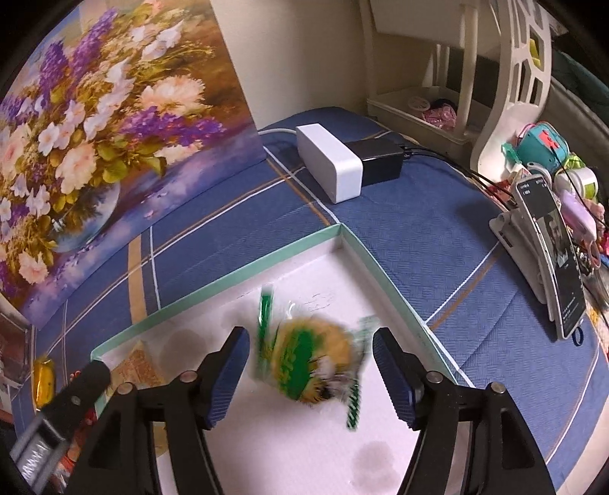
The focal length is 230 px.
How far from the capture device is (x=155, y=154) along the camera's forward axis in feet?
0.729

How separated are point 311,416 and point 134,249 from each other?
30.0 cm

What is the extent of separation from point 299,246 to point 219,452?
0.595ft

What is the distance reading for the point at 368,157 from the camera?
0.709 ft

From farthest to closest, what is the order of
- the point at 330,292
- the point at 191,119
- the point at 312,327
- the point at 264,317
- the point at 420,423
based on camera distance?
the point at 191,119, the point at 330,292, the point at 264,317, the point at 312,327, the point at 420,423

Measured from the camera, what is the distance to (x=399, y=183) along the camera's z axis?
0.803ft

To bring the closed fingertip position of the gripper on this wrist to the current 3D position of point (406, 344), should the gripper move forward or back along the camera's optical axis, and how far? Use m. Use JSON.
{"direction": "forward", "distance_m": 0.024}

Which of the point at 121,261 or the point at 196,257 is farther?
the point at 121,261

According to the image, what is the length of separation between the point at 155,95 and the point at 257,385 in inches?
12.83

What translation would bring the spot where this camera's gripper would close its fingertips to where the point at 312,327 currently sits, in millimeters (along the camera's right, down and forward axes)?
(2, 1, 16)

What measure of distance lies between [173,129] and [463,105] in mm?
397

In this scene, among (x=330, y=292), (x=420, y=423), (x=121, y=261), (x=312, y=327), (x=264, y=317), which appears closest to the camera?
(x=420, y=423)

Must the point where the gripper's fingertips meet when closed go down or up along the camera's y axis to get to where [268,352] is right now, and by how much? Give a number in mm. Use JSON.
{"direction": "down", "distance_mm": 21}

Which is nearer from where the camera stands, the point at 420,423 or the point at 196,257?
the point at 420,423

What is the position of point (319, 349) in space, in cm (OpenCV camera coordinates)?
(0.7, 5.0, 13.8)

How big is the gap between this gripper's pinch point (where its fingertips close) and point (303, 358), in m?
0.019

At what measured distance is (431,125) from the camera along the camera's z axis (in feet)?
0.975

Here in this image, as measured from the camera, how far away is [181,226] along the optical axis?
26.2cm

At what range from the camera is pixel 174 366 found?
0.170m

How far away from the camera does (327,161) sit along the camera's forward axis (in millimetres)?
211

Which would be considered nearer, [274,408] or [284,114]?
[274,408]

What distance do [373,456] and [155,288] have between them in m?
0.262

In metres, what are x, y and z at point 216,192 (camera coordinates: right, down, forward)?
(-0.122, -0.100, 0.283)

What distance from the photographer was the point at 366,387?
0.146 meters

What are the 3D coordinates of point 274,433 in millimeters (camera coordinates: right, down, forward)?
(-25, 119, 137)

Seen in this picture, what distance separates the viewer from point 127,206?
240 millimetres

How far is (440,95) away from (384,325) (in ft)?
2.186
